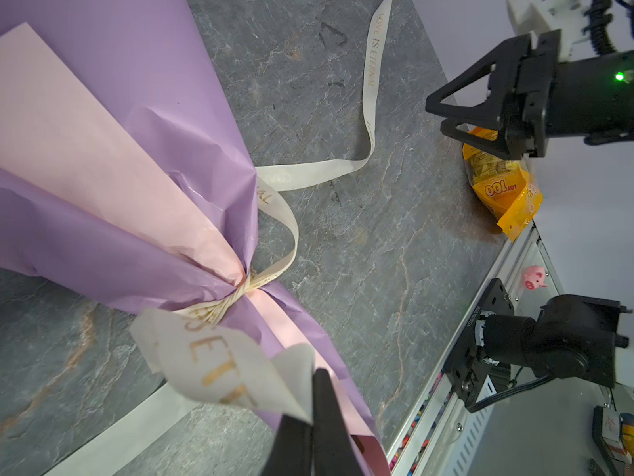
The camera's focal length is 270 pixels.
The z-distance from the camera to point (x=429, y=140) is 42.7 cm.
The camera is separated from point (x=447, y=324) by 38.4 cm.
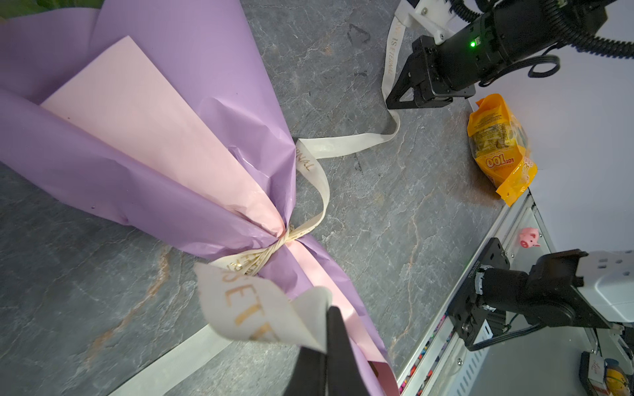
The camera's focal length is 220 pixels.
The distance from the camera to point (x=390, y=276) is 31.2 cm.
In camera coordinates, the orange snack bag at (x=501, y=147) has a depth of 40.6 cm.
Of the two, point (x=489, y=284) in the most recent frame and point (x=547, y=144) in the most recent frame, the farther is point (x=547, y=144) in the most recent frame.
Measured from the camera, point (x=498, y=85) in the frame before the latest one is 23.1 cm away.
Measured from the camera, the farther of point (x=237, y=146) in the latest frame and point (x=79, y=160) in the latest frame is point (x=237, y=146) in the latest frame.
